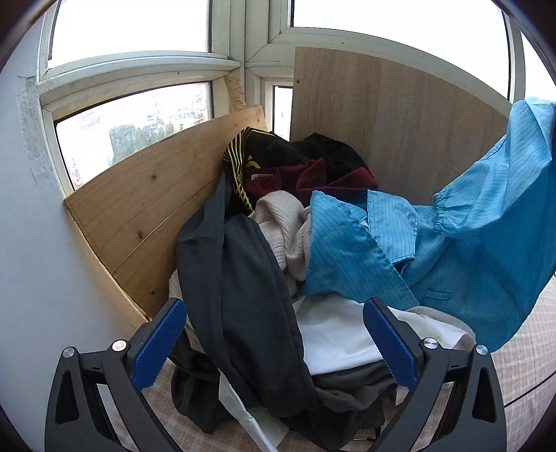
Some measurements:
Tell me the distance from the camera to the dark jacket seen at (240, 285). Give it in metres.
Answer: 0.182
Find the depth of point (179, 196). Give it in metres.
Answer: 0.252
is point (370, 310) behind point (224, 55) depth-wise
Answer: no
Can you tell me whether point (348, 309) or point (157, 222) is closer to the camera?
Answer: point (348, 309)
